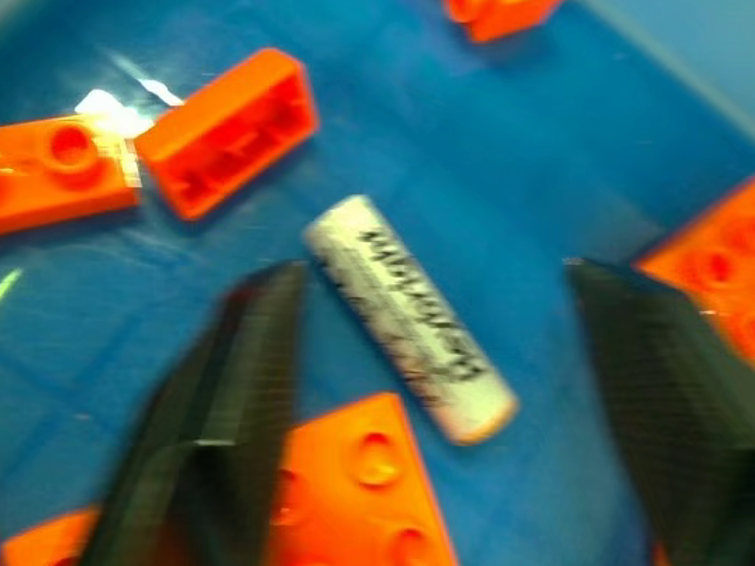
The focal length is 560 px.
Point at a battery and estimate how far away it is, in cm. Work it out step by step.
Position in the image: (410, 318)
Edge pixels: (328, 210), (493, 432)
Size in pixels = sqrt((493 - 328)**2 + (432 - 210)**2) = 277 px
Real size ~ 5.5 cm
Distance from the camera = focal length * real size / size in pixels = 560 * 5.5 / 277 = 11.1 cm
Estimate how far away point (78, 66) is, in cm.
11.7
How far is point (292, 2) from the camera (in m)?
0.134
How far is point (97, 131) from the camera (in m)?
0.106
